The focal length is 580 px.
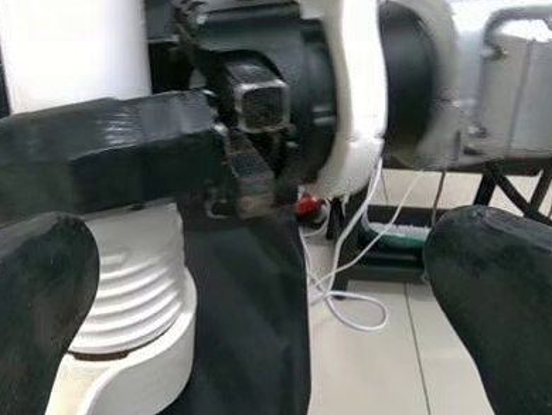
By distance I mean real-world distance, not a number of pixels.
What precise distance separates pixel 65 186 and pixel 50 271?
51 millimetres

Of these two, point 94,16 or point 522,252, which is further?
point 94,16

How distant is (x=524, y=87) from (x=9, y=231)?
0.153 metres

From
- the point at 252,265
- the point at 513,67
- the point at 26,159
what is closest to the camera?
the point at 26,159

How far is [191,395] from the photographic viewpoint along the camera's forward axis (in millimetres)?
223

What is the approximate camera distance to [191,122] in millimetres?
140

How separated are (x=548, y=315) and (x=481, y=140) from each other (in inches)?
4.65

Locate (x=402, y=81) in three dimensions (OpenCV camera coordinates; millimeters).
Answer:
(36, -37, 171)

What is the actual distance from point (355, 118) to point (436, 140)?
0.131ft

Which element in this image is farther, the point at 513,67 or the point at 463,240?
the point at 513,67

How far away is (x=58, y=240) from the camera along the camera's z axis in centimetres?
8.8

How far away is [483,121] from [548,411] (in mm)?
123

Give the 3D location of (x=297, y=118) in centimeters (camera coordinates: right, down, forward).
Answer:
(0.5, -2.4, 15.3)

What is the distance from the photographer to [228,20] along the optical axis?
14.8 centimetres

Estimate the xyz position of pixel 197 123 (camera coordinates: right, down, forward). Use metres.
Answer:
(-0.020, -0.021, 0.140)

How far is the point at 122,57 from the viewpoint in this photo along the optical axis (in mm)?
152

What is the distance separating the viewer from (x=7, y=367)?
0.065 metres

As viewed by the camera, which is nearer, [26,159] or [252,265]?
[26,159]

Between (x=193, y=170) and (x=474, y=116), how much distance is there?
0.091m

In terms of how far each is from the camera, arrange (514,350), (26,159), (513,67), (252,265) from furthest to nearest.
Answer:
1. (252,265)
2. (513,67)
3. (26,159)
4. (514,350)

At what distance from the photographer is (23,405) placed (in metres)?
0.069

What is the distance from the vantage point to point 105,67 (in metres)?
0.150

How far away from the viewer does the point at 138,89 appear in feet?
0.520
